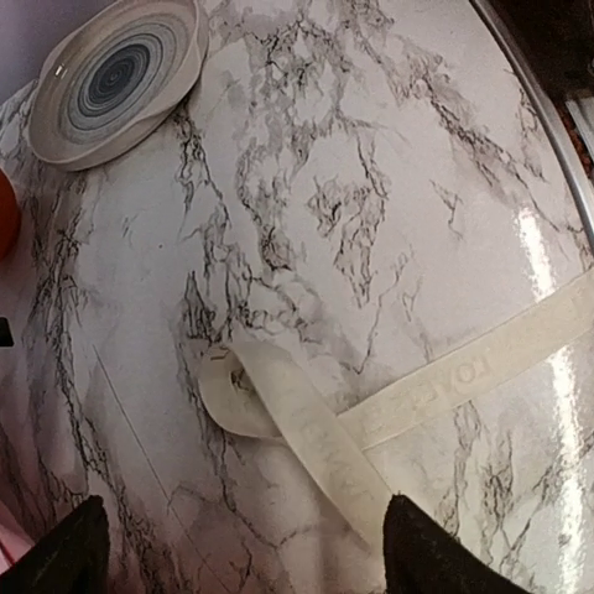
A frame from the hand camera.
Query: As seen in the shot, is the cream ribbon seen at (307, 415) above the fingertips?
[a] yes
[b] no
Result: a
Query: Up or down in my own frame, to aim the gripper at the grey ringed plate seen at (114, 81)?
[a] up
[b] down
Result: a
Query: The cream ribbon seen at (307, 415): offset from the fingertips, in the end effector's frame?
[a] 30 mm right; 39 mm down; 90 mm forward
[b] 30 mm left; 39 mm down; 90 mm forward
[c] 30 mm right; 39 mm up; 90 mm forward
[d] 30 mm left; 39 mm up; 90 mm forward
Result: a
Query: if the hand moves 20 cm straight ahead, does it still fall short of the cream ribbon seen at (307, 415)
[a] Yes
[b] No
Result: b
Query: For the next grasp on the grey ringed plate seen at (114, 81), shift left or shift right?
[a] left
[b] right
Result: a
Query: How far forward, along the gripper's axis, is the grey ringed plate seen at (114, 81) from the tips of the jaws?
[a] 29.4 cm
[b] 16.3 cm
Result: a
